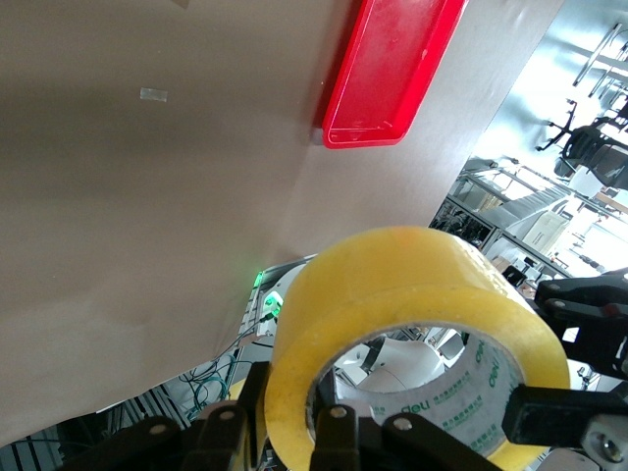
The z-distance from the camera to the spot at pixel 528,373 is 13.3 cm.
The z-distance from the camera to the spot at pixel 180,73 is 45.1 cm.
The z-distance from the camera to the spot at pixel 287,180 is 70.8 cm.
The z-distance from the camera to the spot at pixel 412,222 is 130.4 cm.
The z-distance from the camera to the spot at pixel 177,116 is 48.2 cm.
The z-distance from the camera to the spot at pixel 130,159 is 47.5 cm.
